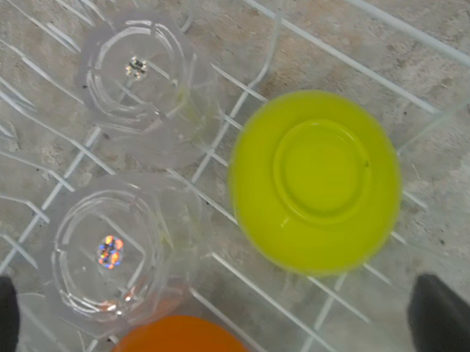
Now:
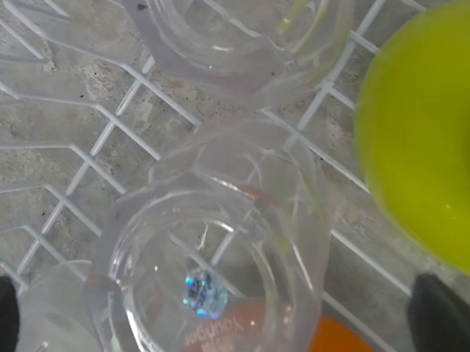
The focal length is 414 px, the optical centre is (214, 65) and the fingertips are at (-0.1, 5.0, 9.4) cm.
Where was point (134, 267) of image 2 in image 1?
[68, 243]
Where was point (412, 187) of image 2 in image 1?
[248, 204]
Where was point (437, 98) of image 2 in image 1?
[258, 146]
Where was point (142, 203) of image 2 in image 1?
[75, 201]
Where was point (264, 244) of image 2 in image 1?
[143, 216]
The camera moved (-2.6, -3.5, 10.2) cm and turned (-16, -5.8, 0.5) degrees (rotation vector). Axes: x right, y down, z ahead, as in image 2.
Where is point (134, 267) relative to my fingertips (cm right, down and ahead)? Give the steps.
Same point in image 1: (68, 243)
Lens distortion: small
With the camera's turn undone = (68, 243) rotated by (16, 5.8, -0.5) degrees = (124, 116)
Disparity in y = 116 - 267 = -151 px
Pixels from centre = 116 - 65 = 51 px
Depth = (focal length * move down - pixels from centre * move ahead) / disparity = (414 * (-3.5) - 51 * 10.2) / (-151) = (-1449 - 520.2) / (-151) = -1969.2 / (-151) = 13.0 cm
Right of the camera ≈ -2.5 cm
Down from the camera ≈ 6.0 cm
From the fingertips = (right, down, depth) - fingertips = (-2.5, 6.0, 13.0) - (-0.1, 5.0, 9.4) = (-2.4, 1.0, 3.6) cm
Would the fingertips close on that exact spot? no
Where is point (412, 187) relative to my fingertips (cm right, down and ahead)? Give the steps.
Same point in image 1: (248, 204)
Lens distortion: small
With the camera's turn undone = (248, 204) rotated by (16, 5.8, -0.5) degrees = (289, 84)
Disparity in x = 289 - 412 = -123 px
Pixels from centre = 289 - 214 = 75 px
Depth = (focal length * move right - pixels from centre * move ahead) / disparity = (414 * (-2.6) - 75 * 10.2) / (-123) = (-1076.4 - 765) / (-123) = -1841.4 / (-123) = 15.0 cm
Right of the camera ≈ 7.2 cm
Down from the camera ≈ 4.2 cm
From the fingertips = (right, down, depth) - fingertips = (7.2, 4.2, 15.0) - (-0.1, 5.0, 9.4) = (7.3, -0.8, 5.6) cm
Would the fingertips close on that exact spot? no
